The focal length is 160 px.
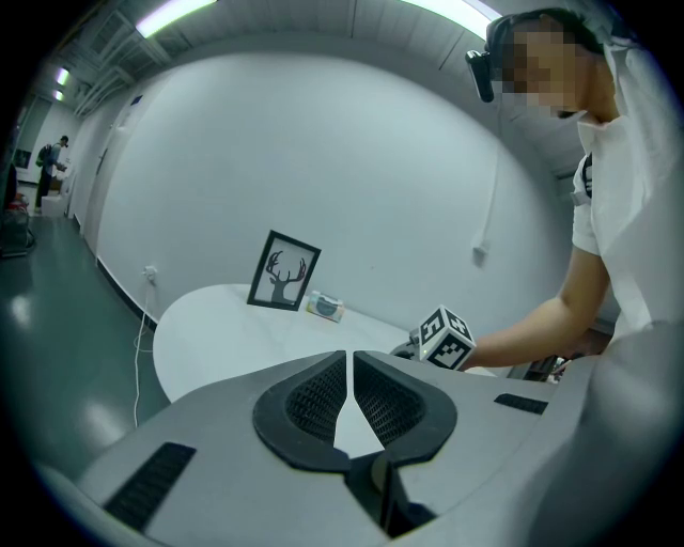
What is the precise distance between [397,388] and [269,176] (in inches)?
33.55

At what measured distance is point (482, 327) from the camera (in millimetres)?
815

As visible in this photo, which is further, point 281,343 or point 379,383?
point 281,343

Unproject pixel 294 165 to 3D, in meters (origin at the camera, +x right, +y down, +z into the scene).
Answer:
(-0.239, -0.496, 0.645)

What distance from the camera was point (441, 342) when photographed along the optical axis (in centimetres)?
19.8

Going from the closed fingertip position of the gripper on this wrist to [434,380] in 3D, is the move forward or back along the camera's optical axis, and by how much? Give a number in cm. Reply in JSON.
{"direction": "back", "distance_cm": 4.7}

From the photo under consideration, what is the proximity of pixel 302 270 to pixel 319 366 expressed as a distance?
39.1cm

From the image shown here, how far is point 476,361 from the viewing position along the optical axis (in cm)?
22.5

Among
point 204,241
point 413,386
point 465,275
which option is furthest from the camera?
point 465,275

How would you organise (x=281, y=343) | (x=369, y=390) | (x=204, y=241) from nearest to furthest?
(x=369, y=390)
(x=281, y=343)
(x=204, y=241)

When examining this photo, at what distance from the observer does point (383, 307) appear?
73.8 centimetres

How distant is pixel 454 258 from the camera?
74.2 cm

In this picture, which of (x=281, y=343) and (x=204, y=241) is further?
(x=204, y=241)

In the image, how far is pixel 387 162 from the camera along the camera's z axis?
0.669 m

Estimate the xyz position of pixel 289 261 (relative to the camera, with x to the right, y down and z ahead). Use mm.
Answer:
(-154, -30, 420)

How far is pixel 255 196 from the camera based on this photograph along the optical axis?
2.127 ft

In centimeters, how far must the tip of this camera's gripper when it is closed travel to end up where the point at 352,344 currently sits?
35.4

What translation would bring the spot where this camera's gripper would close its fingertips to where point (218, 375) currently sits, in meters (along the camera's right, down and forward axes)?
(-0.185, 0.090, 0.056)

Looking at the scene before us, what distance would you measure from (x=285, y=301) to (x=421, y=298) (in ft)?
2.055

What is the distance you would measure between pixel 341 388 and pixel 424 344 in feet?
0.596

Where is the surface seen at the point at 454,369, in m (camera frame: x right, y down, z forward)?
(0.165, 0.148, 0.197)

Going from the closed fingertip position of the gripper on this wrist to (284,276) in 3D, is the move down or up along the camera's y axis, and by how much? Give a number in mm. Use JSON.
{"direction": "up", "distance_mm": 43}

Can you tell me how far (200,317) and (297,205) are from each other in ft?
1.886

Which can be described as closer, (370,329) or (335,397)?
(335,397)

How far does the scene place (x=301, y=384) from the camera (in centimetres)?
6.4

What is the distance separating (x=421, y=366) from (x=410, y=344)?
245mm

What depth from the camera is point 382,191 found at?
683 mm
